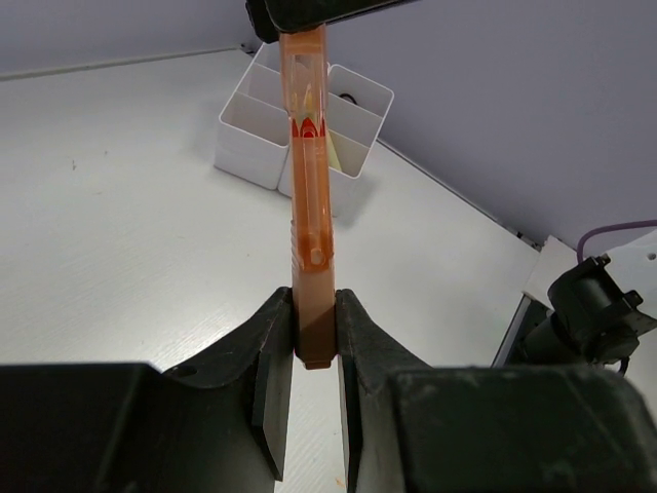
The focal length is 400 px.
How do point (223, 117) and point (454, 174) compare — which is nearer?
point (223, 117)

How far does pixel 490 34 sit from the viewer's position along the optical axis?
61.3 centimetres

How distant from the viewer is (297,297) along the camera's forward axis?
12.5cm

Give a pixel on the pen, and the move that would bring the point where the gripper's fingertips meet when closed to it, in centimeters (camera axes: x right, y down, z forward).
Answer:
(310, 185), offset (-0.1, -3.7, -2.6)

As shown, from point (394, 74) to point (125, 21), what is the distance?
0.454 meters

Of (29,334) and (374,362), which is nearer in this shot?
(374,362)

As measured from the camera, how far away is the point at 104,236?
406mm

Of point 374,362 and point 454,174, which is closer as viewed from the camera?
point 374,362

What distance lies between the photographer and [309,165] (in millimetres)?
123

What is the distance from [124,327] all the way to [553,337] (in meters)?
0.430

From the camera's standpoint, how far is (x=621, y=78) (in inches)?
21.67

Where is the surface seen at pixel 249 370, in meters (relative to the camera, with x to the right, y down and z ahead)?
(-0.015, 0.022, 0.074)

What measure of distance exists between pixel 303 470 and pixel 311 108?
291mm

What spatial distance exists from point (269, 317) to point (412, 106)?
2.315 feet

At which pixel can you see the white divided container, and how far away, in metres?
(252,128), 0.531 metres

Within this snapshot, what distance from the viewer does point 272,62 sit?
1.833 ft

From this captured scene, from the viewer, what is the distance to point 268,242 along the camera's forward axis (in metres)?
0.474

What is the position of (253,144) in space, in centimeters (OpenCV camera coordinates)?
(-9.7, -13.3, 49.5)

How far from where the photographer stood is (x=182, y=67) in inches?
27.19
